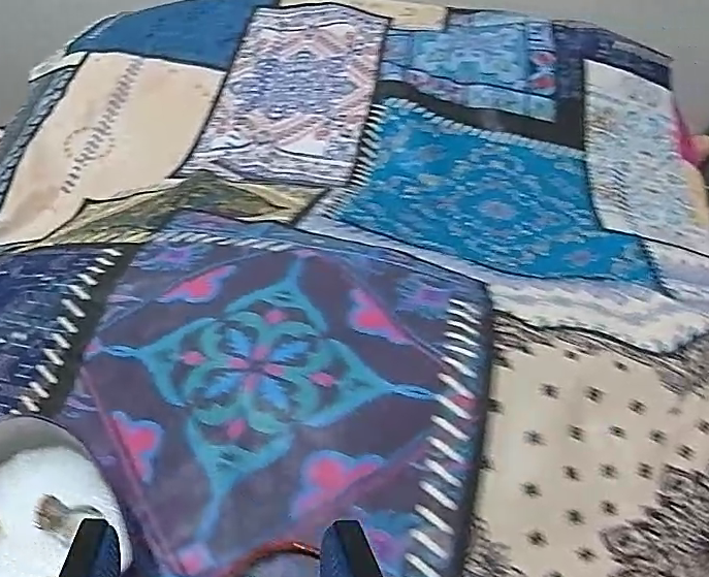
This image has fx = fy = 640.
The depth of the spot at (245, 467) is 25.9 centimeters.
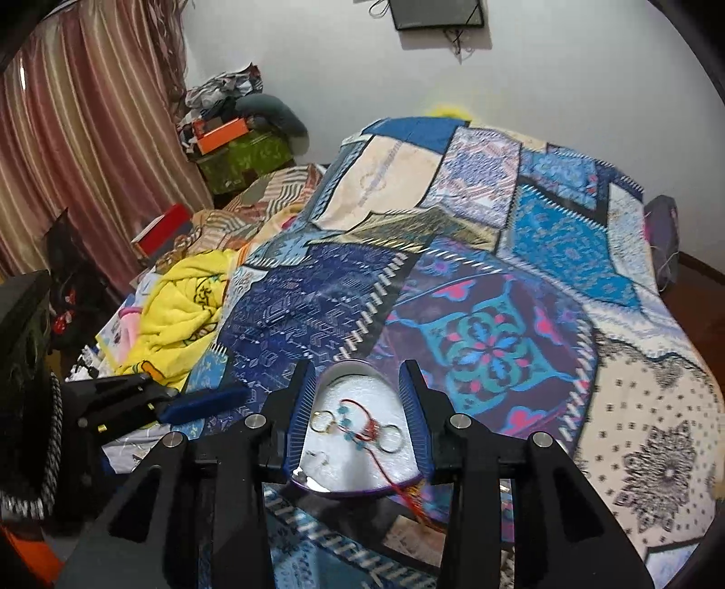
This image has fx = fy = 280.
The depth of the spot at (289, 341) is 26.1 centimeters.
